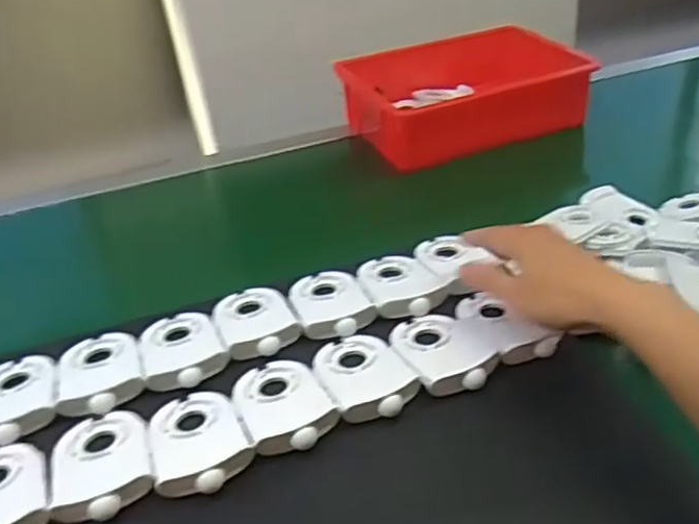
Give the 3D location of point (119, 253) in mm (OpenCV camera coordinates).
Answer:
(-301, -11, 925)

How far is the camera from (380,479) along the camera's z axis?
421mm

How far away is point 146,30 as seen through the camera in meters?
1.709

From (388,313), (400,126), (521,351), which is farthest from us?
(400,126)

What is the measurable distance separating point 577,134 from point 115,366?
66.9 centimetres

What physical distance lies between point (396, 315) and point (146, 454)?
206 millimetres

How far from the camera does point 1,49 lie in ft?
4.958

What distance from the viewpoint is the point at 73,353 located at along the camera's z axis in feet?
1.774

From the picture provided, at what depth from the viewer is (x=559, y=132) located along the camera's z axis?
2.982 ft

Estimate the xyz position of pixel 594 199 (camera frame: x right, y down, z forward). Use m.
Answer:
(0.255, -0.065, 0.698)

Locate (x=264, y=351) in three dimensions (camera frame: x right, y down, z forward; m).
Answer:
(-0.063, 0.066, 0.515)

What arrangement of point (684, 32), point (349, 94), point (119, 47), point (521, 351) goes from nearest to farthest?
point (521, 351)
point (349, 94)
point (684, 32)
point (119, 47)

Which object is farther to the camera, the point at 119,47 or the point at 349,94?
the point at 119,47

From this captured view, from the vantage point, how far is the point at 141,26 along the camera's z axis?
1703 mm

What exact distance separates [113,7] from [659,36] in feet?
4.160

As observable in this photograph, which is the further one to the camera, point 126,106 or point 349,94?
point 126,106

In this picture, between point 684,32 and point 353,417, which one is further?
point 684,32

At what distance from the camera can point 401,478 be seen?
424mm

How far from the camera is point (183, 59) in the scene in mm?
1491

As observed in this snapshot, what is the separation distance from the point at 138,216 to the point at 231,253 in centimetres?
13.5

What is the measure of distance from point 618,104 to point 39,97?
1.349m

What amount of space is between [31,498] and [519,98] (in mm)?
694

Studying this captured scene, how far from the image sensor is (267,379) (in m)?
0.494
